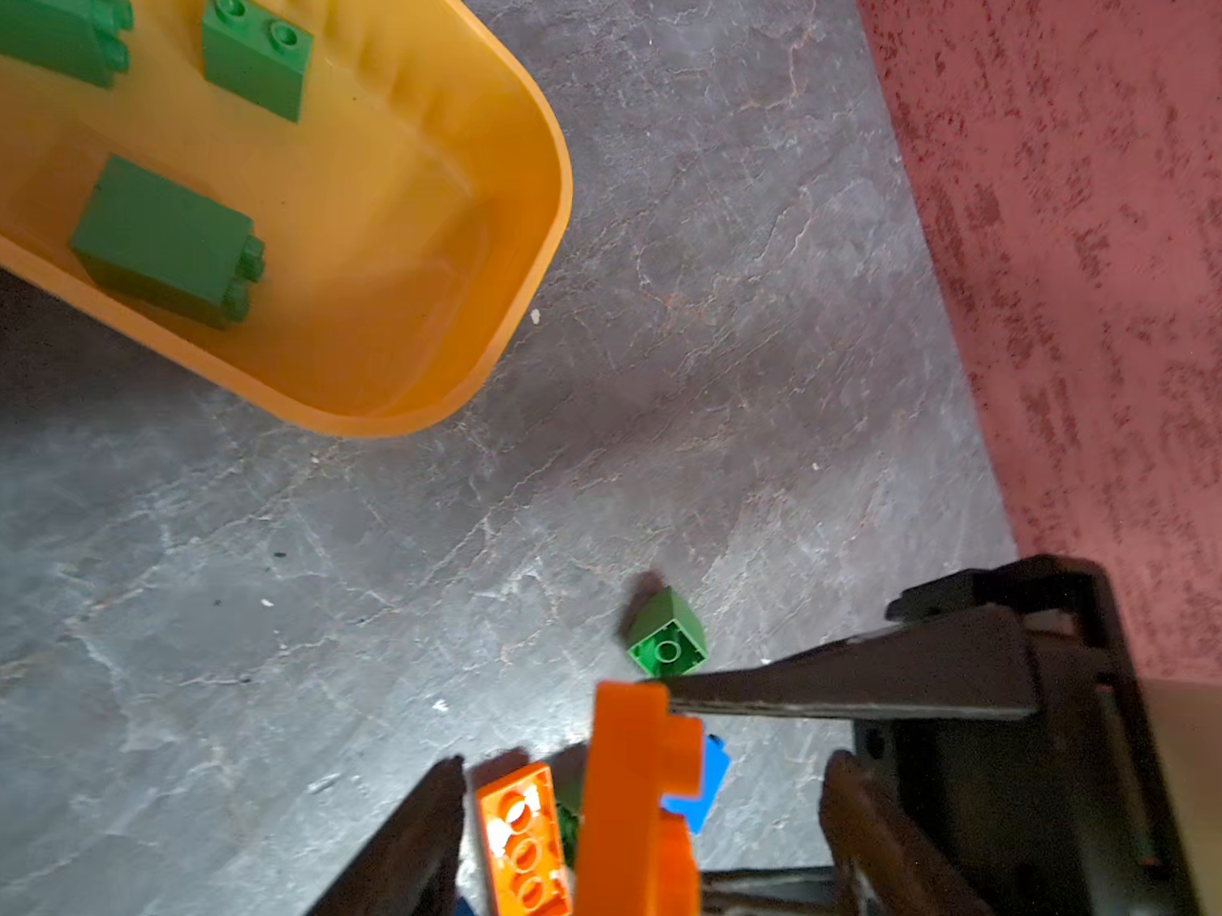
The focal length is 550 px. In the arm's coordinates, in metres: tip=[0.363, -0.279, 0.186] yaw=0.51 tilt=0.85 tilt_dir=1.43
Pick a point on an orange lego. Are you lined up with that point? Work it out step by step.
Orange lego: pixel (630, 831)
Going straight down, the gripper lands at: (639, 789)
Gap right in the image ≈ -0.010 m
Gap up in the image ≈ 0.000 m
Image right, in the arm's axes = (cos(yaw), sin(yaw)) = (cos(0.51), sin(0.51)) = (0.873, 0.488)
Image up, in the arm's axes = (-sin(yaw), cos(yaw)) = (-0.488, 0.873)
Move = gap right × image right + gap up × image up = -0.010 × (0.873, 0.488) + 0.000 × (-0.488, 0.873) = (-0.009, -0.005) m
New position = tip + move = (0.363, -0.279) + (-0.009, -0.005) = (0.354, -0.284) m
Distance to move = √((-0.009)² + (-0.005)²) = 0.010 m
Lined up (within 0.02 m)? 0.010 < 0.02, so yes
